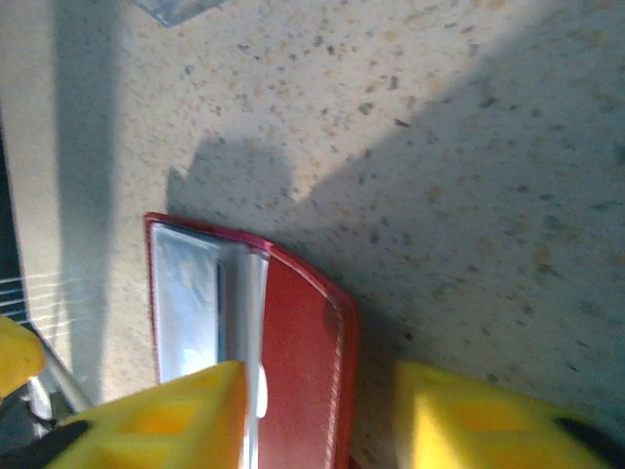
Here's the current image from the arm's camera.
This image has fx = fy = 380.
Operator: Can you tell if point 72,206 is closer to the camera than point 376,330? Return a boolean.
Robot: False
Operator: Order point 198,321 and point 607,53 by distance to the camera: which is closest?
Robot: That would be point 607,53.
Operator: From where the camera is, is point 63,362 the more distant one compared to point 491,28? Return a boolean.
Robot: True
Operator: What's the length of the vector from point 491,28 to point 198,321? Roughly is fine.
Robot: Approximately 5 inches.
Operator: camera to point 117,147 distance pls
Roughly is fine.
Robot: It's about 9 inches away.
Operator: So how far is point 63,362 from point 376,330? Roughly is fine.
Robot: Just about 18 inches.
